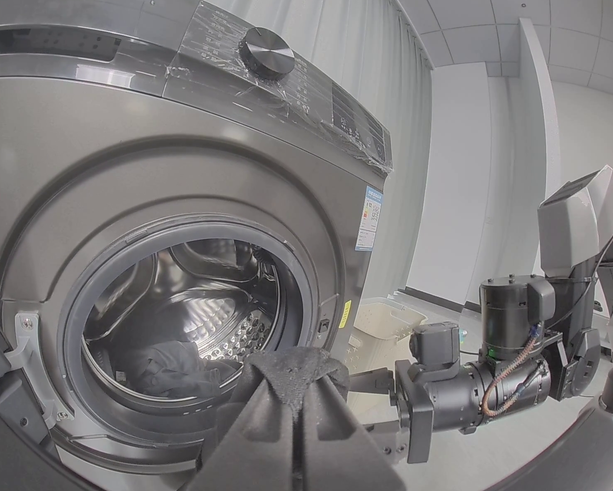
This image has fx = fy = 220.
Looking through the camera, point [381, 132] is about 36.0cm away.
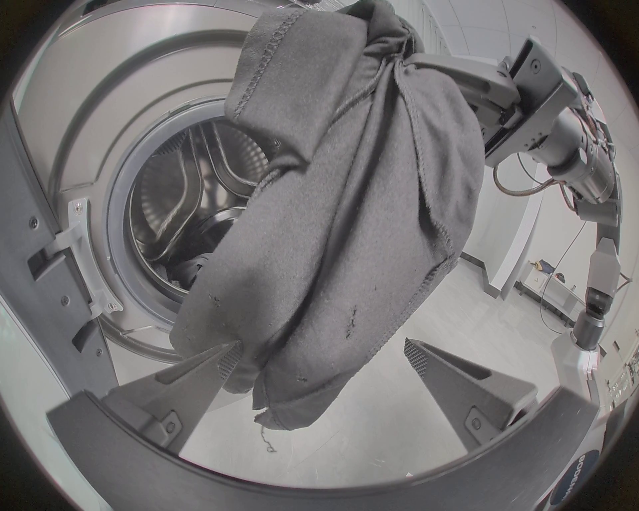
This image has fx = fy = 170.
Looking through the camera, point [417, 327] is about 76.5cm away.
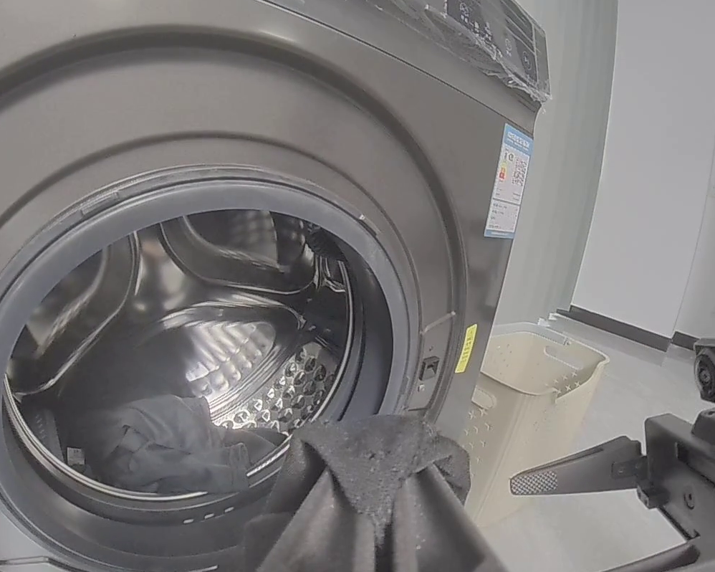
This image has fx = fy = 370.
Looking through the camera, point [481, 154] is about 30.9cm away.
